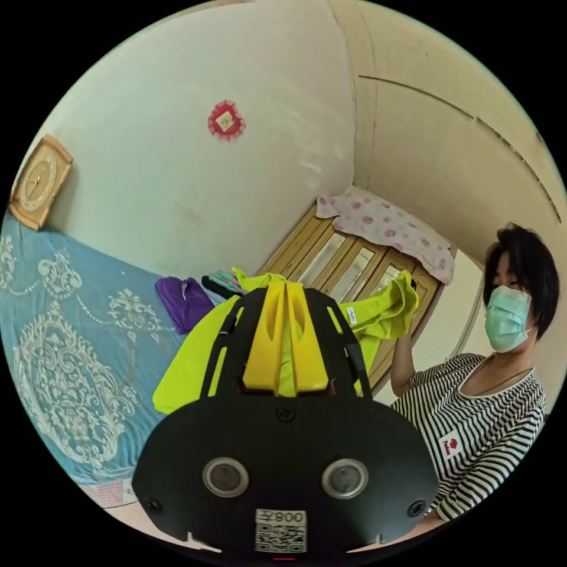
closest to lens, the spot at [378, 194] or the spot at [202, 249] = spot at [202, 249]
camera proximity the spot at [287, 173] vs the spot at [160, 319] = spot at [160, 319]
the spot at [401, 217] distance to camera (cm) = 162
